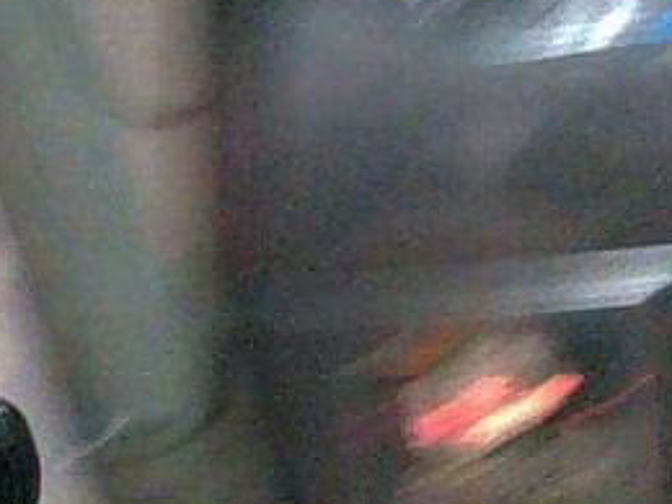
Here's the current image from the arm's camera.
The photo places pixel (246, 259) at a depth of 205 mm.
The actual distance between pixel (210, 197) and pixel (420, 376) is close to 53 mm.
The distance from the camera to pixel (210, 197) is 205 mm.
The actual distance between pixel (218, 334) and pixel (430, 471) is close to 51 mm.
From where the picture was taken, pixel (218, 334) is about 212 mm away.
